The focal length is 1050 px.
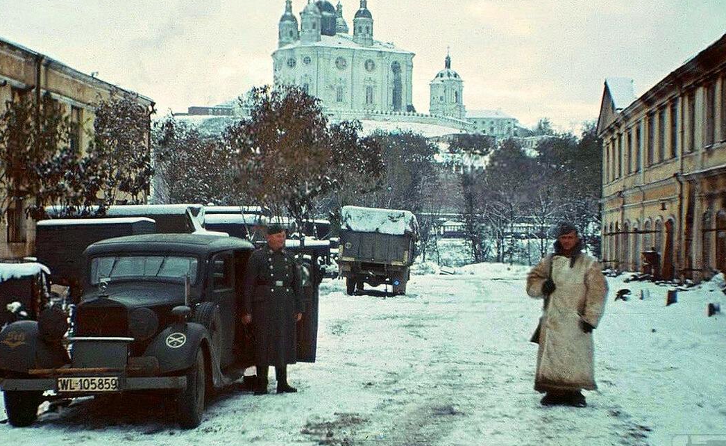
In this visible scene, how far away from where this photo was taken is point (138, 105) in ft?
132

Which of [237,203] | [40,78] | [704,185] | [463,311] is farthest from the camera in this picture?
[237,203]

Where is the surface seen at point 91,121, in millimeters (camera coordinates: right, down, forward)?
(-10885, -4058, 42532)

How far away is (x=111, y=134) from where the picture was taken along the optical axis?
38028mm

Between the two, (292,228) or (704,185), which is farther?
(292,228)

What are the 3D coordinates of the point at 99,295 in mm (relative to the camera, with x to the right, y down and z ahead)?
(-2359, 650, 9499)

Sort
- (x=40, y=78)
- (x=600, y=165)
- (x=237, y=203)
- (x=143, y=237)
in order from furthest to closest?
(x=600, y=165) → (x=237, y=203) → (x=40, y=78) → (x=143, y=237)

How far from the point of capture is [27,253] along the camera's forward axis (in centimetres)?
3533

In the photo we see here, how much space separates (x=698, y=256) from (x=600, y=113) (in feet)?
77.5

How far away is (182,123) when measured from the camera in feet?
200

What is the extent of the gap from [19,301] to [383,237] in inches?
916

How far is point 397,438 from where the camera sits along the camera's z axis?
859 cm

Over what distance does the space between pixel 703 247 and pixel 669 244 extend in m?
4.51

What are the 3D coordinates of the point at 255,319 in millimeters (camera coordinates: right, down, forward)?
(-1125, 1002, 11022)

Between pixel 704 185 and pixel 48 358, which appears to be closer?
pixel 48 358

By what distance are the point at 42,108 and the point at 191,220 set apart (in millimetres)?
5149

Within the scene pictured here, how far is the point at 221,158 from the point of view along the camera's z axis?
41.1 metres

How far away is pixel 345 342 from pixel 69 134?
44.2 feet

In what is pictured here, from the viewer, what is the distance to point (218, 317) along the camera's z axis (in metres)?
10.3

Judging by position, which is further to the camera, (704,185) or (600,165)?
(600,165)

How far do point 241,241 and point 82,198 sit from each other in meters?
17.5

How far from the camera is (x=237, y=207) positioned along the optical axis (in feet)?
146

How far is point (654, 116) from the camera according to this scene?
39.6 meters
